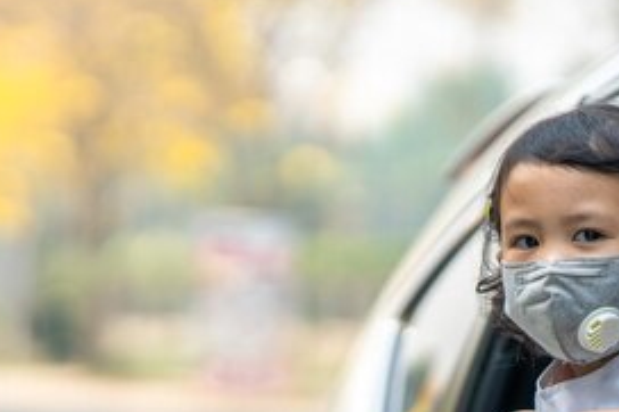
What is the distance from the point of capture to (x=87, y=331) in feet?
139

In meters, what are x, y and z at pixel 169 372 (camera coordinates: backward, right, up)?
(-41.84, -2.59, -3.08)

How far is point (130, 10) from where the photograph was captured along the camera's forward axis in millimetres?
40583

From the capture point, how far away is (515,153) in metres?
2.58

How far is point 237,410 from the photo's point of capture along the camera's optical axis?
103 ft

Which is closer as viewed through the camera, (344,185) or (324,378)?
(324,378)

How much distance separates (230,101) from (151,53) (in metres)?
1.98

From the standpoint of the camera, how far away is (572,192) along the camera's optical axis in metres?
2.45

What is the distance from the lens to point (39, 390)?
36496 mm

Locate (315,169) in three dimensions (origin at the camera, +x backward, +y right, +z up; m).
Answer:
(-50.16, 0.12, 0.81)

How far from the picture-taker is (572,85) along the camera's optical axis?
306 centimetres

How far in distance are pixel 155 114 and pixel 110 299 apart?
3.55m

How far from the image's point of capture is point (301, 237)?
200ft

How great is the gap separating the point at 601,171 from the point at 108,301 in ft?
131

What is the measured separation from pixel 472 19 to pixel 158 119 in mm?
21781

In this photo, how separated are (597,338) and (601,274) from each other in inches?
2.7

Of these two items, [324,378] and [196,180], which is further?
[196,180]

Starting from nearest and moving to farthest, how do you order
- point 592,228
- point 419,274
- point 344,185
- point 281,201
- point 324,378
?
point 592,228, point 419,274, point 324,378, point 281,201, point 344,185

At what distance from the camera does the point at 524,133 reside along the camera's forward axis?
261 cm

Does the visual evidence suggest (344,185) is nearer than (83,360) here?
No

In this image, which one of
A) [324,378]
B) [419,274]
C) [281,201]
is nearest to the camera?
[419,274]

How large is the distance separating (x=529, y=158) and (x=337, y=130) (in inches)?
1806

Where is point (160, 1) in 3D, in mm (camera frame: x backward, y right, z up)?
(-40704, -2683, 3689)
